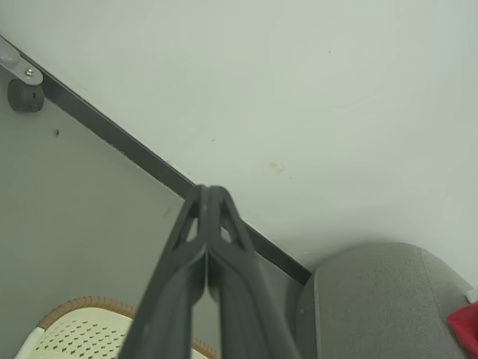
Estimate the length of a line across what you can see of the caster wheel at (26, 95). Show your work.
Real size ≈ 6.0 cm
Edge pixels: (7, 95), (44, 95)
Size in pixels = 44 - 7 = 37 px
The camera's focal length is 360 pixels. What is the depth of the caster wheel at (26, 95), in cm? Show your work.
Depth = focal length * real size / size in pixels = 360 * 6.0 / 37 = 58.4 cm
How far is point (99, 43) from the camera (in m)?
0.589
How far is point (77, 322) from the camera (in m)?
0.403
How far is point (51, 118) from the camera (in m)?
0.654
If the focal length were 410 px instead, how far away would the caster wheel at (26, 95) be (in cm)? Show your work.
Depth = focal length * real size / size in pixels = 410 * 6.0 / 37 = 66.5 cm
